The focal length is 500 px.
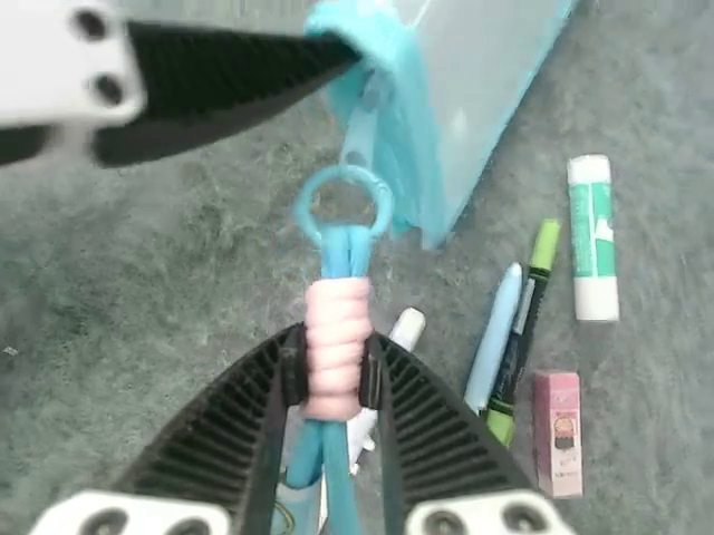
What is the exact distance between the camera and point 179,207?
0.767ft

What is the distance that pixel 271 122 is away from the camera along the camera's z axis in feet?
0.794

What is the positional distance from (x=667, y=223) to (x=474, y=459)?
24.6cm

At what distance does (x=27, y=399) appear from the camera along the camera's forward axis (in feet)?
0.720

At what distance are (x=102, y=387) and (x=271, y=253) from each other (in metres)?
0.095

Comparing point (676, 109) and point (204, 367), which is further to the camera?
point (676, 109)

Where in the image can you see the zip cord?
[344, 207]

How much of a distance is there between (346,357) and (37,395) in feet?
0.556

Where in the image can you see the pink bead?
(339, 329)

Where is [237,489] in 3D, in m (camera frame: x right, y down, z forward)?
(-0.021, 0.035, 0.080)

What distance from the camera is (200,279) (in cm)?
23.4

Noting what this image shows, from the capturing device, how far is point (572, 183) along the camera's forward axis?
257 millimetres

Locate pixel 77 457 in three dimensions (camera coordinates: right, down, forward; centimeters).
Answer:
(-12.8, 8.3, 22.2)

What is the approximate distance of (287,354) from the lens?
120mm

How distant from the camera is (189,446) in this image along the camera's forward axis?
8.8 centimetres

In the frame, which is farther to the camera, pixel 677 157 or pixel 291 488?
pixel 677 157

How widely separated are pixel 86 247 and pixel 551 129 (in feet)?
0.777

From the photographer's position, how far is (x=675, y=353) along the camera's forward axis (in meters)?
0.275

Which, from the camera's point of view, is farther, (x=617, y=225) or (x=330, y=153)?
(x=617, y=225)
